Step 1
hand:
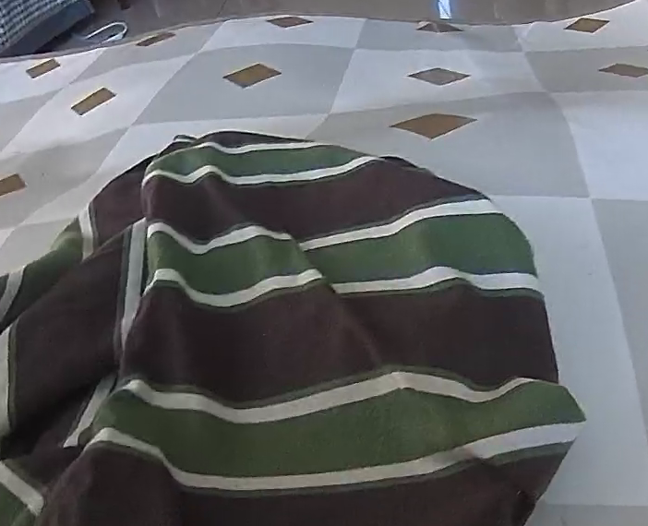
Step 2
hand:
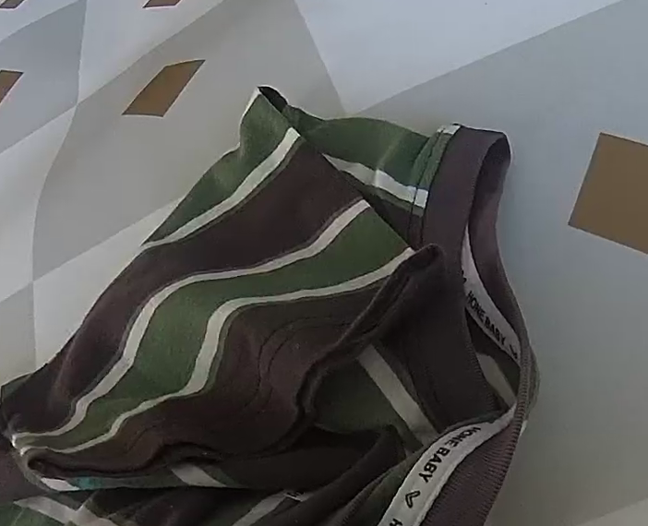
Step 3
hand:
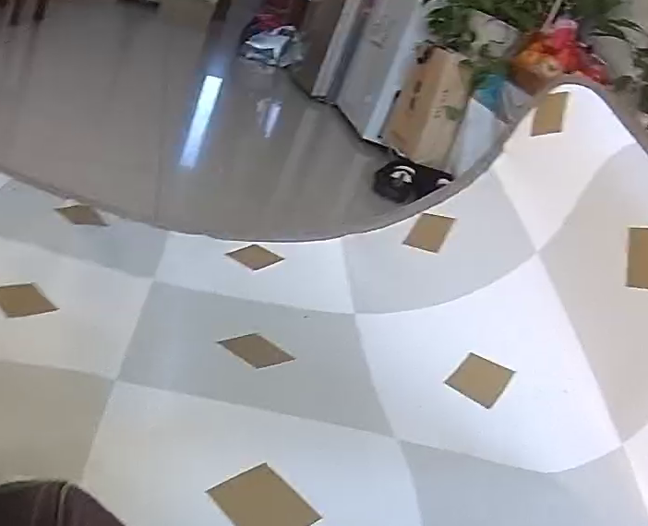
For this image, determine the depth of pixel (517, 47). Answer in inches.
78.5
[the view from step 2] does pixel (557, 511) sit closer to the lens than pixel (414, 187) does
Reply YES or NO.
YES.
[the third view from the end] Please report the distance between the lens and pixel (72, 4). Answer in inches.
79.3
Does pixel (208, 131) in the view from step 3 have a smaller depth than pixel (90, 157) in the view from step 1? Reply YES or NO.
NO.
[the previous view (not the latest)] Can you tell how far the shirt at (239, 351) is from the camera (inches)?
8.2
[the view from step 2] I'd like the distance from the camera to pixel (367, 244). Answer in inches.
8.9
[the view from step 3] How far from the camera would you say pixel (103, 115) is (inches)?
73.4
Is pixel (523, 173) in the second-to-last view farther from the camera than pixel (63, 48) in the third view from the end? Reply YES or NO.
NO.
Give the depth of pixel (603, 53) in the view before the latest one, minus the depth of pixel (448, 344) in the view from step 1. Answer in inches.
1.4
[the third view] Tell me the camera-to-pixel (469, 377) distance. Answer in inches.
20.6
